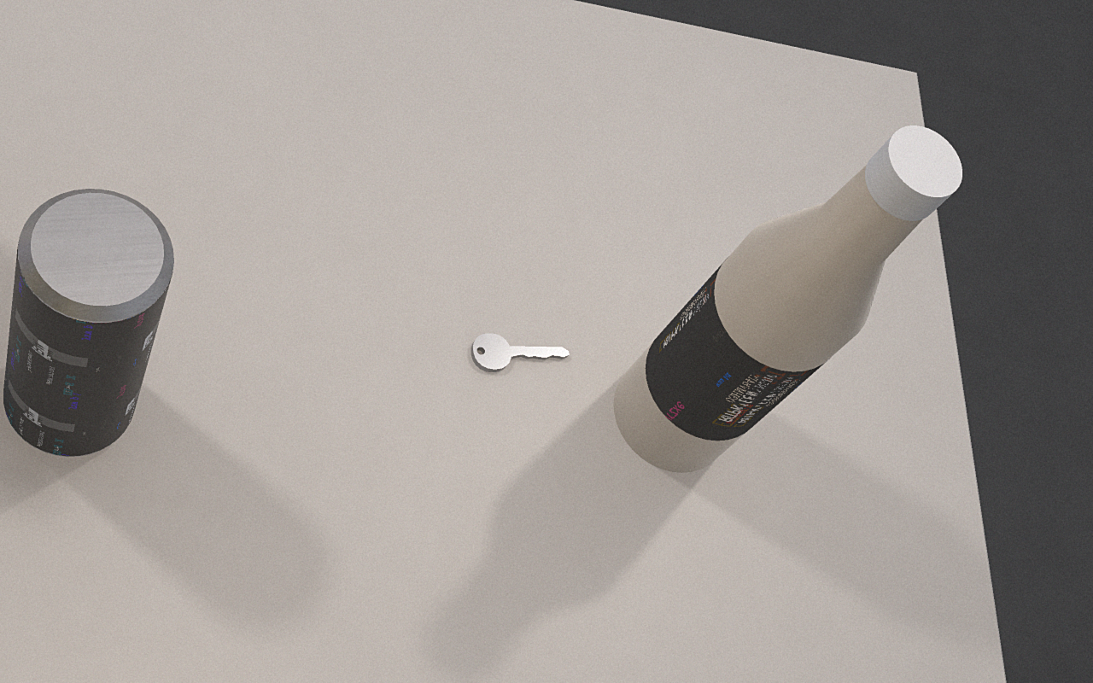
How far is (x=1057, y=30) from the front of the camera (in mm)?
2064

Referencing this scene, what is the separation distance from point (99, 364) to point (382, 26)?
0.969ft

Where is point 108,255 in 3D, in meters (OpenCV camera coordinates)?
(-0.153, -0.030, 0.555)

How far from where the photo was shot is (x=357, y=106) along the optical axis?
2.563 ft

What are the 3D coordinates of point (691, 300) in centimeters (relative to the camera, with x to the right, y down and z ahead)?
(6.3, -1.8, 68.9)

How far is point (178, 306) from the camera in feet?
2.305

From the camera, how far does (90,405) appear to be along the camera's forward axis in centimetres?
60.9

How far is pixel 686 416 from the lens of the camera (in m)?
0.704

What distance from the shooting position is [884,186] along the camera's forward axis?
1.868 ft

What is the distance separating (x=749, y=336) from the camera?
0.643m

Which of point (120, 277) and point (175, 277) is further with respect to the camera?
point (175, 277)

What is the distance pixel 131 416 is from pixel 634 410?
225 mm

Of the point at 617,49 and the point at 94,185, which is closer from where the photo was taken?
the point at 94,185

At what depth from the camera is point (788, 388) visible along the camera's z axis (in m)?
0.674

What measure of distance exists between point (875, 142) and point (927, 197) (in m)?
0.332

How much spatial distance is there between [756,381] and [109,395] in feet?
0.854

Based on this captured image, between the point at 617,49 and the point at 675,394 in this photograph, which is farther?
the point at 617,49
